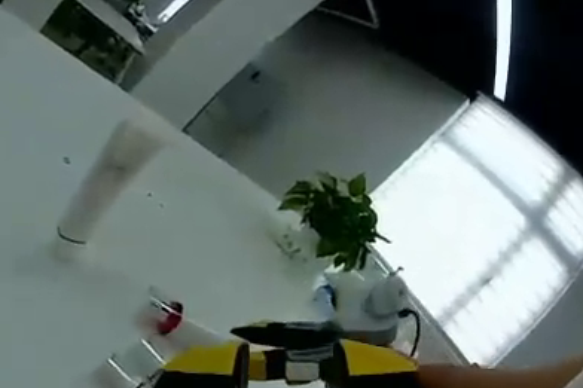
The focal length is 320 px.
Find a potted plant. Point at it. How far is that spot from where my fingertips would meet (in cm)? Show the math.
Where the fingertips would meet: pixel (281, 319), depth ≈ 12.4 cm
Potted plant: pixel (333, 214), depth ≈ 107.8 cm
Ahead = object depth − fingertip depth = 107.8 − 12.4 = 95.4 cm
Right of the fingertips ≈ 16.1 cm
Down from the fingertips ≈ 0.7 cm
Straight-line distance = √(ahead² + right² + down²) = √(95.4² + 16.1² + 0.7²) = 96.8 cm
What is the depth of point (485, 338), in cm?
185.6
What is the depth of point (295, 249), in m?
1.061
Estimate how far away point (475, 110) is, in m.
2.427
